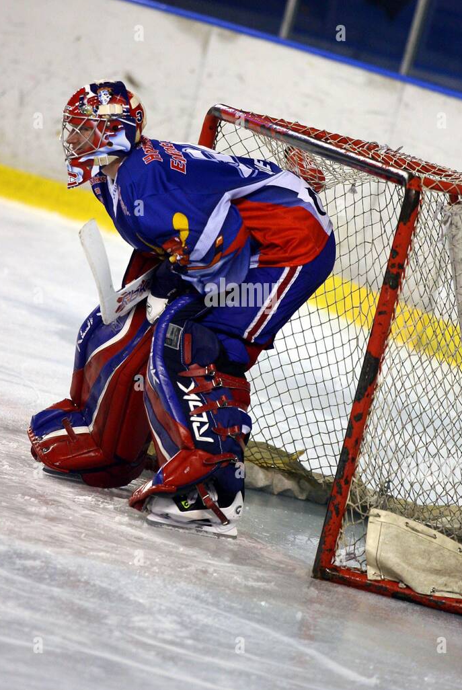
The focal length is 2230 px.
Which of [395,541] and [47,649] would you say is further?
[395,541]

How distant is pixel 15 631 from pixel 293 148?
3.32m

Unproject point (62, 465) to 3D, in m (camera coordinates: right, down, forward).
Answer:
(-0.43, 0.31, 5.72)

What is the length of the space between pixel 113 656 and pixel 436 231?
120 inches

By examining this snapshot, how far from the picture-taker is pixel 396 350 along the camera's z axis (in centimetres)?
728

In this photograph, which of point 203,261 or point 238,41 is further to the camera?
point 238,41

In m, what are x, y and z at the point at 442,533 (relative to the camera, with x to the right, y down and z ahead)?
(0.59, 0.52, 6.18)

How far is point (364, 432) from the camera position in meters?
5.27

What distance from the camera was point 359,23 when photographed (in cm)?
1701

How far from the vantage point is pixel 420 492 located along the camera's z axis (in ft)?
21.0

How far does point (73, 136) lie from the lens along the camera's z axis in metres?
5.47

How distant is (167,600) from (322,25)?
41.4 feet

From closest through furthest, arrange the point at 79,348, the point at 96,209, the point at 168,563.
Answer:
the point at 168,563
the point at 79,348
the point at 96,209

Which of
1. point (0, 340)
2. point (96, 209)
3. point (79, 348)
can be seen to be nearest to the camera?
point (79, 348)

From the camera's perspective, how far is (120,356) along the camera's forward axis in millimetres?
5752

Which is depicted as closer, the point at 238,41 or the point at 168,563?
the point at 168,563

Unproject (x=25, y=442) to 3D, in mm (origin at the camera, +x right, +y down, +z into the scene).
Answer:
(-563, 268, 6095)

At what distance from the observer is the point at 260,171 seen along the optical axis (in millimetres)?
5657

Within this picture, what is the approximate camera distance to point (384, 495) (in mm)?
6467

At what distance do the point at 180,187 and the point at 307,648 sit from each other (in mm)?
1384

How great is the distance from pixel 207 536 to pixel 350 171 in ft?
5.27

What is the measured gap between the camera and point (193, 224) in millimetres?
5213

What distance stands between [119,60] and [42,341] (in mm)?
6406
